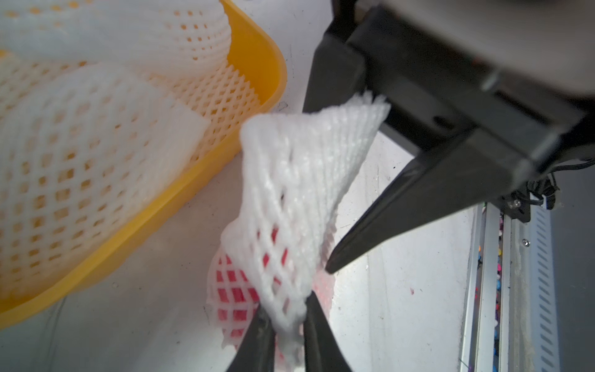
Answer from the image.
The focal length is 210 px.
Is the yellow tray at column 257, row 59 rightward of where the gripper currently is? No.
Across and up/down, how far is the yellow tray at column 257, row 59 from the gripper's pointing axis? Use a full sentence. It's 32 mm left and 96 mm up in the gripper's frame.
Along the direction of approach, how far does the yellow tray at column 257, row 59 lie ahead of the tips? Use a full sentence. Depth-wise, along the approach, the yellow tray at column 257, row 59 lies in front of the fingers by 156 mm.
